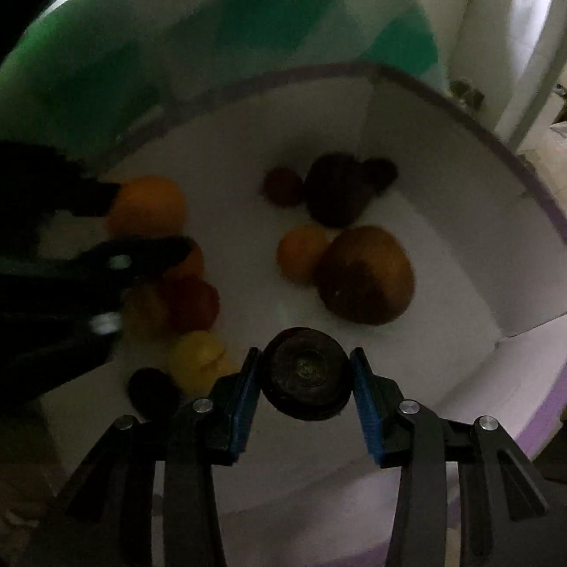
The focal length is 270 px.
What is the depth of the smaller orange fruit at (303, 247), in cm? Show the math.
Real size ≈ 5.0 cm
Endpoints: (286, 280), (316, 223)
Size in pixels = √((316 − 286)² + (280 − 223)²) = 64 px
Depth = focal length × real size ÷ size in pixels = 270 × 5.0 ÷ 64 = 21.1 cm
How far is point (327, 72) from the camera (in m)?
0.154
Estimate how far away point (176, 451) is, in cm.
5.3
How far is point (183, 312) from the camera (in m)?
0.171
